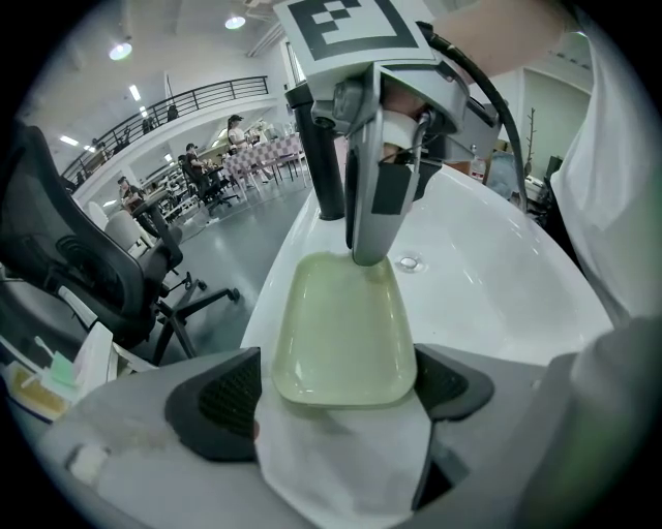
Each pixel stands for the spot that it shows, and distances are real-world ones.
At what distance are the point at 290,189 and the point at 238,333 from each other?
6.938 feet

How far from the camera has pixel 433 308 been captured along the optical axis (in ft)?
0.690

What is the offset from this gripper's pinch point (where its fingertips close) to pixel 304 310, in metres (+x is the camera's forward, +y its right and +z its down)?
(0.001, -0.032, -0.023)

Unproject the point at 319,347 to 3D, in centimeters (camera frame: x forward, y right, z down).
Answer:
(9.6, -1.2, 5.2)

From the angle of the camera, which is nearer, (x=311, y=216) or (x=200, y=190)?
(x=311, y=216)

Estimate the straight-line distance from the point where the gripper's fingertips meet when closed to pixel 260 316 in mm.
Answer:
80

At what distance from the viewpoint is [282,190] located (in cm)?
216.6

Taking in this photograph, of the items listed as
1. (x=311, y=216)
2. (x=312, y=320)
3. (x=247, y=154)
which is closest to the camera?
(x=312, y=320)

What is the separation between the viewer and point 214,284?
95.1 centimetres

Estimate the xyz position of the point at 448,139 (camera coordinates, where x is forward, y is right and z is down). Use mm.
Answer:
(70, 72, -83)

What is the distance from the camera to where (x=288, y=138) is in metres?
1.568

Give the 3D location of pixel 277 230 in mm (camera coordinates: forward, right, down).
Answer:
(1309, -522, -337)

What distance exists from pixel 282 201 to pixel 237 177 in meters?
1.011

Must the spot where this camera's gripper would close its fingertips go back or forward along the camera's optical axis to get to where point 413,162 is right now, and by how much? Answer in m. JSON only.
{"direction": "back", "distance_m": 0.039}

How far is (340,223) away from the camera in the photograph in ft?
0.708

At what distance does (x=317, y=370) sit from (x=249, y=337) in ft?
0.219

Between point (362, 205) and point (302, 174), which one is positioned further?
point (302, 174)

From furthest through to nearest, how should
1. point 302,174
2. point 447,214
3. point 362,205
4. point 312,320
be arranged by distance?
point 302,174 > point 447,214 > point 312,320 > point 362,205

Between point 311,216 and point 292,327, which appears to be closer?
point 292,327

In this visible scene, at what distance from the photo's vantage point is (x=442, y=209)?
331mm

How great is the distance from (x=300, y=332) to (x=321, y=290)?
0.112ft

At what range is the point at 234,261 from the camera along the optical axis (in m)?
1.101

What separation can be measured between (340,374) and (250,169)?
2.702 m

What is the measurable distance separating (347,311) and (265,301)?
0.270 feet

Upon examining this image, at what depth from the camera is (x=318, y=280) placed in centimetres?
12.3

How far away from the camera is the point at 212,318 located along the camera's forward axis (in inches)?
28.71

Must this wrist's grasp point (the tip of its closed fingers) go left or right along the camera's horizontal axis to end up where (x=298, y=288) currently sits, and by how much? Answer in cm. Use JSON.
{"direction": "left", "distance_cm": 3.8}
